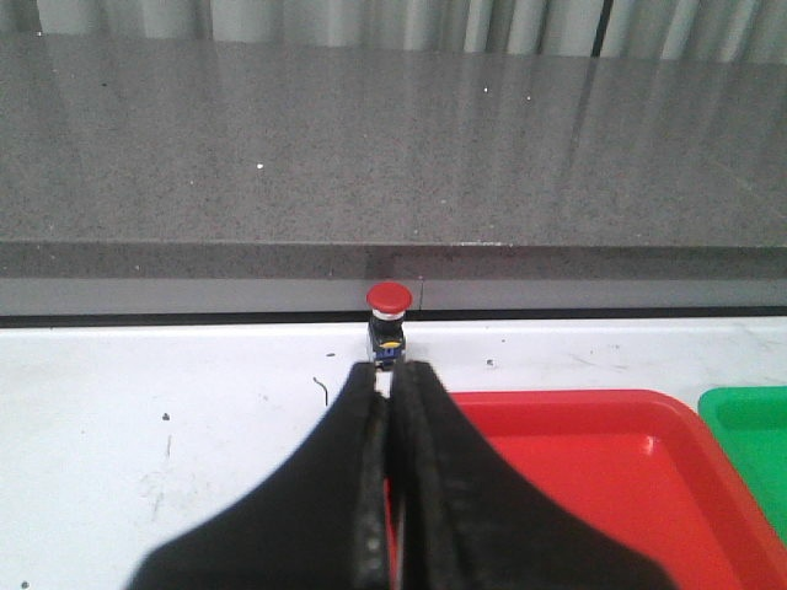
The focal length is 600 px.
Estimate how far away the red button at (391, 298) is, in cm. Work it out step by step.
Actual size ≈ 3.8 cm
Endpoints: (367, 298), (411, 298)
Apparent size = 411 - 367 = 44 px
Distance from the camera = focal length × actual size / apparent size = 600 × 3.8 / 44 = 51.8 cm
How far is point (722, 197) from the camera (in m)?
0.657
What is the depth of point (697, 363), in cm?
57.7
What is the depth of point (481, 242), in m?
0.551
